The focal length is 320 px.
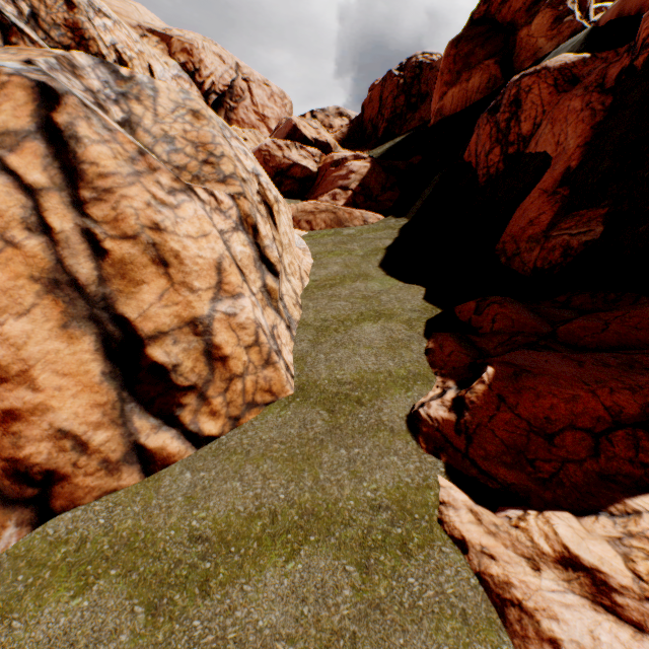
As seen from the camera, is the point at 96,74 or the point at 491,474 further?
the point at 96,74

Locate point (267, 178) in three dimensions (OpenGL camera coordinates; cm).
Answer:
(-209, 531, -1185)

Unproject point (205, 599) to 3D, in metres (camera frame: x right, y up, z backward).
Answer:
(-1.68, -3.88, -4.57)

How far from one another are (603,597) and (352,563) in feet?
10.7

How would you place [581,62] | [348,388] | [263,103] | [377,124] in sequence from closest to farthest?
1. [348,388]
2. [581,62]
3. [377,124]
4. [263,103]

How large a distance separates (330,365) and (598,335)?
6443mm

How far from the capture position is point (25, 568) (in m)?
4.82

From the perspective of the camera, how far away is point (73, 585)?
15.4 feet

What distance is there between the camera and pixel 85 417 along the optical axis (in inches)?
223

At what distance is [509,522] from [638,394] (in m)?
3.33

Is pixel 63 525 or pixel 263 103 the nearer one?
pixel 63 525

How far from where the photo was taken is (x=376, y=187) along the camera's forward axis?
23516mm

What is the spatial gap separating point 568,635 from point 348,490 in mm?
3262

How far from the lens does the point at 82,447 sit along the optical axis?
561 centimetres

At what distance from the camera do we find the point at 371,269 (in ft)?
46.1

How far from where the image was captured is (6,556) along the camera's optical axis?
4953mm

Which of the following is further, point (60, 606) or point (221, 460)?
point (221, 460)

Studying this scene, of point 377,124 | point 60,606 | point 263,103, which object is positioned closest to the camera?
point 60,606

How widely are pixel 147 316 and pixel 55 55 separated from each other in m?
6.47

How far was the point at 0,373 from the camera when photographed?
510 cm

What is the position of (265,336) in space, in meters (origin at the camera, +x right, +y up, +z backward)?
(-1.43, -0.28, -7.81)

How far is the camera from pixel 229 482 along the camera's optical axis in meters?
6.04

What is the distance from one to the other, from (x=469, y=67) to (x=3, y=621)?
122 ft
